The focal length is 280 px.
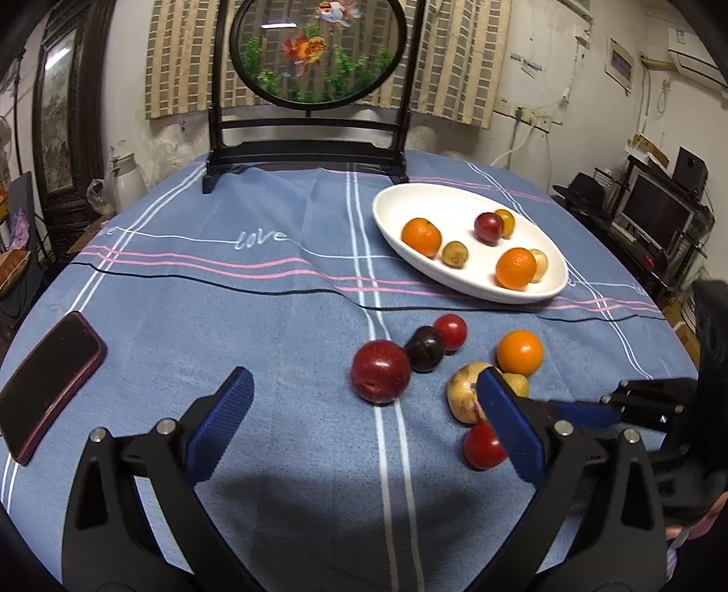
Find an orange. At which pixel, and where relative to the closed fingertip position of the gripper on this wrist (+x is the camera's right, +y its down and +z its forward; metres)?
[520, 353], offset (0.115, 0.013, 0.049)

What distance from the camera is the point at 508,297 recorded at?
22.3 centimetres

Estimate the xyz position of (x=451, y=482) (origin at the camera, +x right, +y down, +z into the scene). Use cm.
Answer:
(5.1, 11.3, 13.0)

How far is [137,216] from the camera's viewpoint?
29.0 cm

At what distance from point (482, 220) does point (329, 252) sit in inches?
7.72

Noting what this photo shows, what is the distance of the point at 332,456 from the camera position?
139 mm

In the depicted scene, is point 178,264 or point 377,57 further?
point 377,57

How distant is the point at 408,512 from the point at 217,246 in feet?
0.974

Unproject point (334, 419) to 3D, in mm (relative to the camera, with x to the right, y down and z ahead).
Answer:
(-18, 80, 158)

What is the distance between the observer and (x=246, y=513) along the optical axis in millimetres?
102

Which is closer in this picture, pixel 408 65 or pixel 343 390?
pixel 343 390

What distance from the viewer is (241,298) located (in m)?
0.224

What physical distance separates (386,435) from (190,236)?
0.973 ft

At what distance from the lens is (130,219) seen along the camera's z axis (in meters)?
0.281

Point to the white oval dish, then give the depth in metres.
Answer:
[410,201], 0.376 metres

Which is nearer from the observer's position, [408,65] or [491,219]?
[491,219]

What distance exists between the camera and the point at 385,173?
0.519 metres

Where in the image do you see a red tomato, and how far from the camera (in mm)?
(451,331), 197 mm

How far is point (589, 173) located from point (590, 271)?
4.433ft

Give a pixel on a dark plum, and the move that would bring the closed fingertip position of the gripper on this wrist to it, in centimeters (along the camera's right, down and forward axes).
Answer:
(426, 349), offset (4.2, 0.5, 5.1)

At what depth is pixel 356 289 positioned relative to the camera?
0.249 meters

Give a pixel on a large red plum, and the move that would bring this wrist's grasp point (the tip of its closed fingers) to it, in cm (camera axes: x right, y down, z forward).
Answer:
(380, 371), offset (1.0, 1.2, 2.4)

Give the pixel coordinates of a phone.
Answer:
[50, 383]
